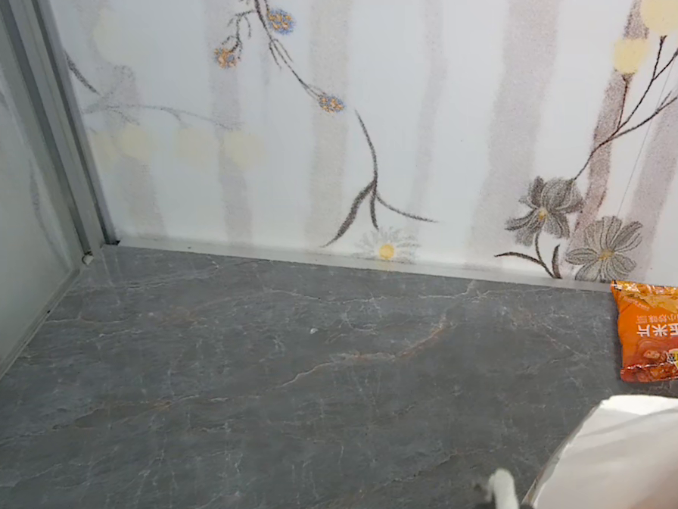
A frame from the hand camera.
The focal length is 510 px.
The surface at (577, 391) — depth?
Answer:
I'd estimate 48.1 cm.
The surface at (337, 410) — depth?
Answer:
I'd estimate 48.3 cm.
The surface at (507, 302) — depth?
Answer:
I'd estimate 57.5 cm.
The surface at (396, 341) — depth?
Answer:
I'd estimate 53.7 cm.
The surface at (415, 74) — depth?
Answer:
I'd estimate 51.7 cm.
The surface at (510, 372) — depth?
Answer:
I'd estimate 50.3 cm.
